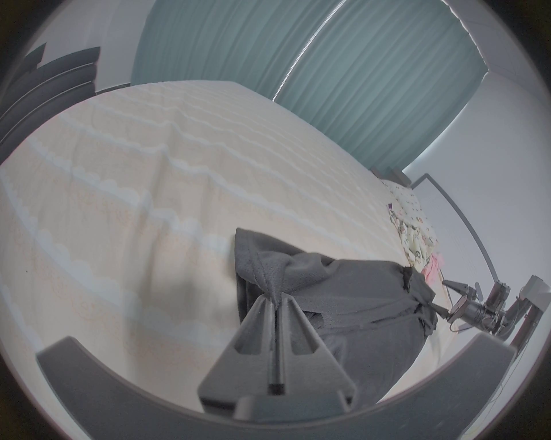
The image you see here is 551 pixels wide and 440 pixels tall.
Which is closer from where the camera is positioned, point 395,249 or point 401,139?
point 395,249

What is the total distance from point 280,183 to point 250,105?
19.21 inches

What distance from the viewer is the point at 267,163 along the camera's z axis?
0.879 ft

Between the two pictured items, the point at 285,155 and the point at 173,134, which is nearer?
the point at 173,134

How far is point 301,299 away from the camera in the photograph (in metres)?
0.133

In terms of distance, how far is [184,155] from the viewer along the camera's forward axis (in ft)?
0.569

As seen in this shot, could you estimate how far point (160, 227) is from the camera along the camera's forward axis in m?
0.111

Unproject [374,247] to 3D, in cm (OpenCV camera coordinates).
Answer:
(23.3, 6.5, 30.8)

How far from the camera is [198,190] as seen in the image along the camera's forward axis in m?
0.155

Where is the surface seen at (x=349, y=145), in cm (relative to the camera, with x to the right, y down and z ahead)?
(83.0, -83.5, 144.2)

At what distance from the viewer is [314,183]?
32.6 centimetres

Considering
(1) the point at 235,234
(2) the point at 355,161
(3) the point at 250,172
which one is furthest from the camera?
(2) the point at 355,161

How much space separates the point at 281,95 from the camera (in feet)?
3.749

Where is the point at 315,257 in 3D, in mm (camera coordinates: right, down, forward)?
(46, 43, 165)

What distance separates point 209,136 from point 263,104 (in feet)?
2.054

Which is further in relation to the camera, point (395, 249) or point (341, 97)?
point (341, 97)

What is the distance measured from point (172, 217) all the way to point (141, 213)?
3.0 centimetres

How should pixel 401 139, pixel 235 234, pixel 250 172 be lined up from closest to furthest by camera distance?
pixel 235 234, pixel 250 172, pixel 401 139

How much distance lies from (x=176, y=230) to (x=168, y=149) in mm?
127

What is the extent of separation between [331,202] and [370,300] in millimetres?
211

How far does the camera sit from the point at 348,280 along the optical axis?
0.185 meters

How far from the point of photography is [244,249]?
131mm

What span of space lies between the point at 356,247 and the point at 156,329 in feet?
1.008
